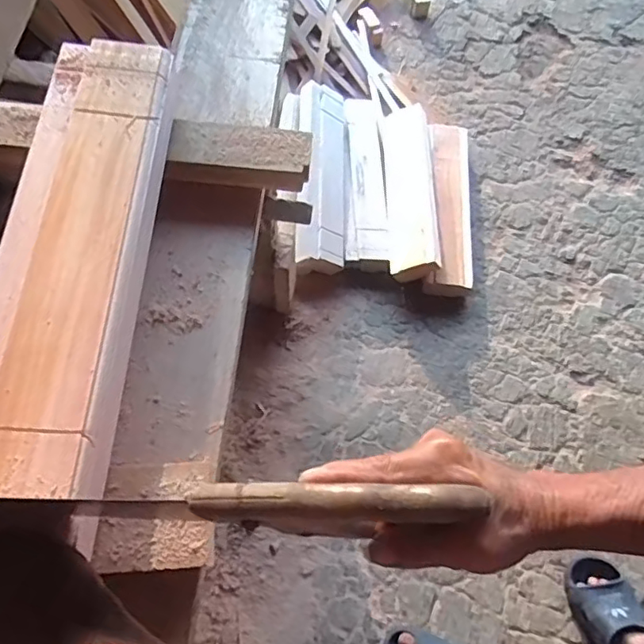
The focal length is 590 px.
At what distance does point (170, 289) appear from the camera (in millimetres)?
592

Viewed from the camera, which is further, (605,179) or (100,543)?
(605,179)

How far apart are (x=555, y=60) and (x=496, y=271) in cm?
80.9

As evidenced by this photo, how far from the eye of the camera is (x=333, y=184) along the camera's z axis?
138.1 centimetres

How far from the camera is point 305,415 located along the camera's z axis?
49.17 inches

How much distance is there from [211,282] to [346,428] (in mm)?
721

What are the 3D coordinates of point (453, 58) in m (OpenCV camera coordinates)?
(0.395, -0.794, 1.729)

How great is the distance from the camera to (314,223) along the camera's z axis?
131.9 centimetres

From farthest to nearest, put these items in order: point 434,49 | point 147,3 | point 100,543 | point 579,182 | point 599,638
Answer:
point 434,49 → point 579,182 → point 147,3 → point 599,638 → point 100,543

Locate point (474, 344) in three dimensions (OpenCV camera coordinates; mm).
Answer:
(350, 51, 1334)

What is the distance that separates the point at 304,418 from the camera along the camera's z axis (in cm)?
124.7

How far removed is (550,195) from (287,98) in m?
0.737

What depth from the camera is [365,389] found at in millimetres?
1287

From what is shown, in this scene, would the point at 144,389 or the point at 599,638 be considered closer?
the point at 144,389

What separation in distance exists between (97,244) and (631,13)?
2035mm

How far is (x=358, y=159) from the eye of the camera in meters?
1.449

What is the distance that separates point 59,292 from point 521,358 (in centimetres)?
108.2

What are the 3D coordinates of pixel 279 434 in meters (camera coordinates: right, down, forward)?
(-0.087, 0.231, 1.227)

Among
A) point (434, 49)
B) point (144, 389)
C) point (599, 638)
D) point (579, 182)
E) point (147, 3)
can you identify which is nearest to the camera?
point (144, 389)

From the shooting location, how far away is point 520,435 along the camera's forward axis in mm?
1252

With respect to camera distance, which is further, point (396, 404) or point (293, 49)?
point (293, 49)

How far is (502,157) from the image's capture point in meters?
1.575

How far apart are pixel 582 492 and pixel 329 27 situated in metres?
1.576
